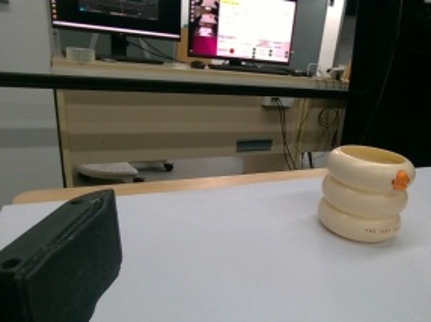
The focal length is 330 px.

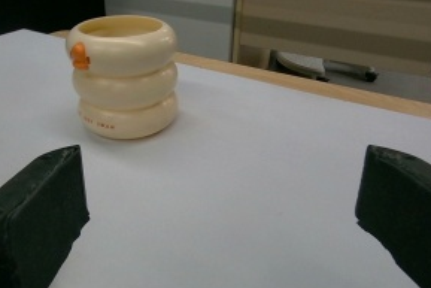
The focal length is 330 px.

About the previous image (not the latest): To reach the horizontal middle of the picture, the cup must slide left.
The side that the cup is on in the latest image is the left.
